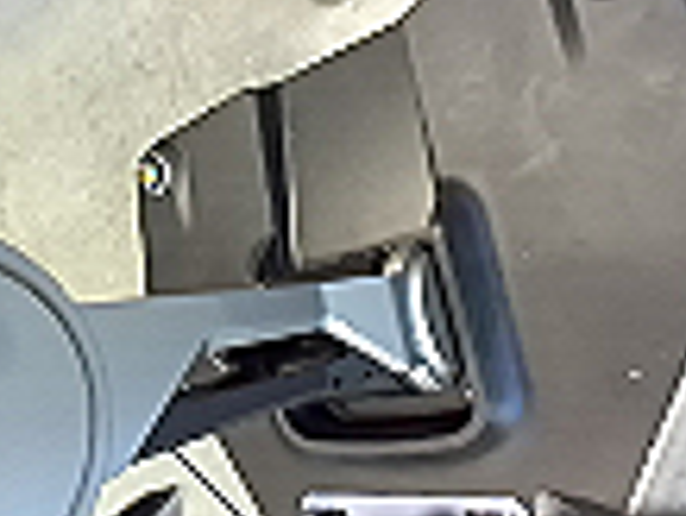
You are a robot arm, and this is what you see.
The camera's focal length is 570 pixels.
What depth would a depth sensor at the camera report for the spot at x=53, y=437, in cm? No need to be exact.

About 19 cm

Determine the distance from the spot at x=273, y=97 to the spot at x=512, y=34. (Unit: cm) No need to be exact.

About 29 cm

Camera-to-spot at x=330, y=204 range, in cm? No need to be exact.

About 63 cm

Work out how far the spot at x=418, y=40 is from the camera's viewpoint. (Unit: cm) No need to be exact.

About 54 cm

I want the one farther from the camera, the spot at x=512, y=34 or the spot at x=22, y=91.

The spot at x=22, y=91

